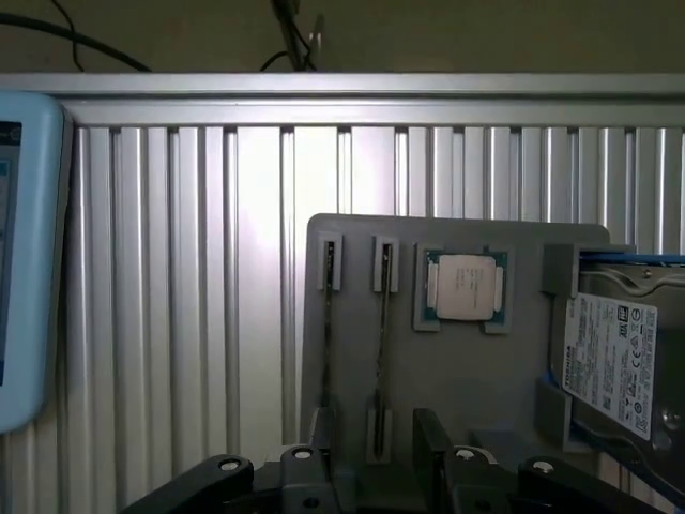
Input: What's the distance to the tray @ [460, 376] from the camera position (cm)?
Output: 28.8 centimetres
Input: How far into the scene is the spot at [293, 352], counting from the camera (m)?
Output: 0.296 metres
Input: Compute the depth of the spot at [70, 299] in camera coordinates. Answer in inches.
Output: 11.5 inches
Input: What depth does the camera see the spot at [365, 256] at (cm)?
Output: 28.6 centimetres
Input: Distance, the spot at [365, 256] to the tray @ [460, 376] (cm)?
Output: 10.5 centimetres
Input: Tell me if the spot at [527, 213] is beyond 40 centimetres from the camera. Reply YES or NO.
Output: NO
